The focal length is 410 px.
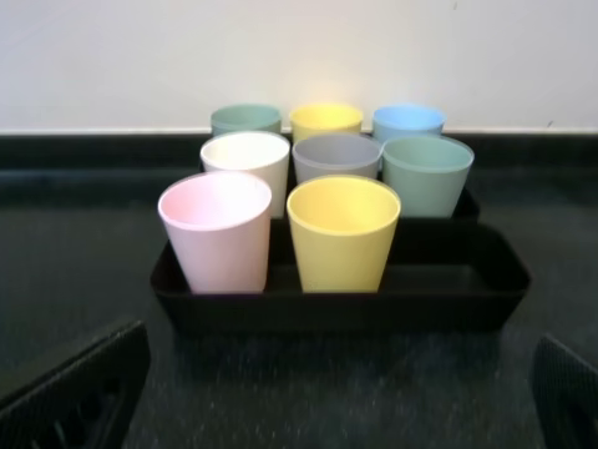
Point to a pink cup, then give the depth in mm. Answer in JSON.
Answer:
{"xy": [217, 231], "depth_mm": 246}

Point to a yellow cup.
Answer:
(343,231)

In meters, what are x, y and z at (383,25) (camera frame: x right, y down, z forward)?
(0.090, -0.212, 0.426)

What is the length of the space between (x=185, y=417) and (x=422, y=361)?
0.505 feet

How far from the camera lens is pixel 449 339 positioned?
0.280 metres

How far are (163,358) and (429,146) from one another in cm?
27.9

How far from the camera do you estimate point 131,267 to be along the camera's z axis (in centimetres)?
36.1

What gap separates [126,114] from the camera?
492 mm

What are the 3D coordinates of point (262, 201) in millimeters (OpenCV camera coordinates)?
(-26, -16, 289)

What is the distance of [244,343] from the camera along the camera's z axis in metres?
0.284

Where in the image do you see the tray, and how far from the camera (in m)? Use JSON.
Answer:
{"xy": [340, 306], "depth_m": 0.269}

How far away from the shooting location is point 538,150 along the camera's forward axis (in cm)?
47.8

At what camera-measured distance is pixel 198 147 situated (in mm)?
502

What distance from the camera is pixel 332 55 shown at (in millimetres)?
442

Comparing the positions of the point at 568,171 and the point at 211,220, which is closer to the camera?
the point at 211,220

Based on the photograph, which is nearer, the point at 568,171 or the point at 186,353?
the point at 186,353

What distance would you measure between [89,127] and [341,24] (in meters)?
0.326

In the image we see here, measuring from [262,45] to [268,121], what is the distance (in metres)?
0.082

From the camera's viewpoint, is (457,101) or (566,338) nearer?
(566,338)

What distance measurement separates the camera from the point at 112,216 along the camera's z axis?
0.435 metres
